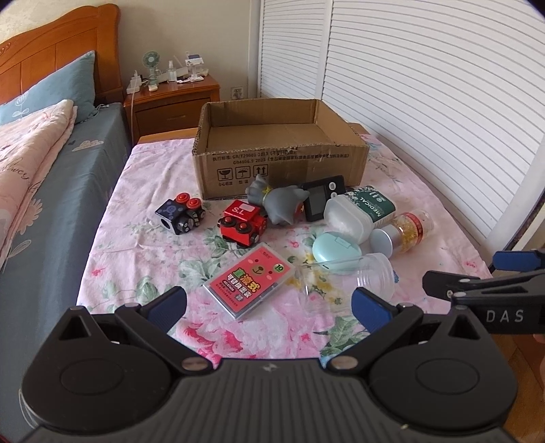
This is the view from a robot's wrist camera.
closer one? the spot at (349, 65) / the spot at (146, 44)
Answer:
the spot at (349, 65)
Estimate how far from the lens the spot at (336, 134) is. (Unit: mm)
Answer:
445 mm
Order the spot at (400, 202) and the spot at (180, 28) by distance to the camera: which is closest?
Answer:
the spot at (400, 202)
How far from the camera would you say the spot at (106, 164) is in mm?
Answer:
695 mm
In this picture, how far from the camera is the spot at (327, 141) in mm?
Answer:
475 mm
What's the spatial distance between the spot at (349, 65) and the spot at (400, 202) in mm?
Answer:
563 mm
